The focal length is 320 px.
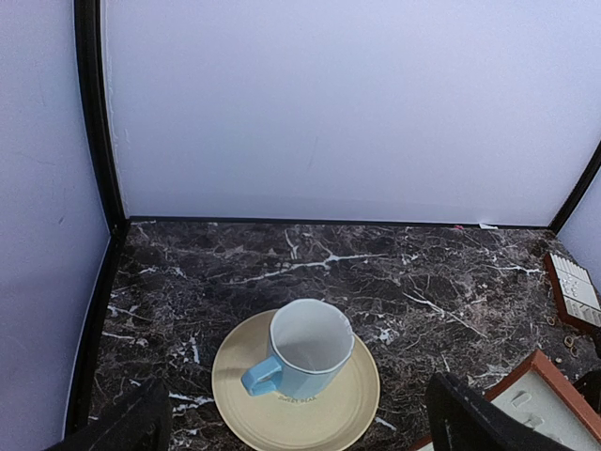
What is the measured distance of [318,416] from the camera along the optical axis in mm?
330

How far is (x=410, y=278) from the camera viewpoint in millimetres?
532

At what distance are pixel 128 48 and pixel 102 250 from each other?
0.343 metres

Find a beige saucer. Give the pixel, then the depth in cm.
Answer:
(236, 396), 32.6 cm

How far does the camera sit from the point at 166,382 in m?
0.336

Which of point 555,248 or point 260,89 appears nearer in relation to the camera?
point 260,89

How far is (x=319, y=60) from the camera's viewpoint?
16.90 inches

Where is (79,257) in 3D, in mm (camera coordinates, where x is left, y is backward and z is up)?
(318, -408, -46)

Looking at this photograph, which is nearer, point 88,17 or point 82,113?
point 88,17

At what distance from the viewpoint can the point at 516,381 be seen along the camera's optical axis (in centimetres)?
18.5

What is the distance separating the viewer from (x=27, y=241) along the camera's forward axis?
27.1cm

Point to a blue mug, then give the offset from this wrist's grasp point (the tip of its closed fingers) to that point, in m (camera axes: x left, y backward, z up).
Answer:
(305,349), offset (-0.013, -0.262, -0.086)

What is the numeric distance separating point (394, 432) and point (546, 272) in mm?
576

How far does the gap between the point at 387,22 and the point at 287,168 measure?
29.3 centimetres

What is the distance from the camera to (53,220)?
329 mm

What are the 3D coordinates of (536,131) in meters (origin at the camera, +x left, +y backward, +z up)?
(-0.551, -0.560, 0.216)

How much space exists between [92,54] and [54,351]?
396 millimetres

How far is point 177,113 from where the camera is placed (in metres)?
0.450

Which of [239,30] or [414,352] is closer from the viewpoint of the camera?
[239,30]
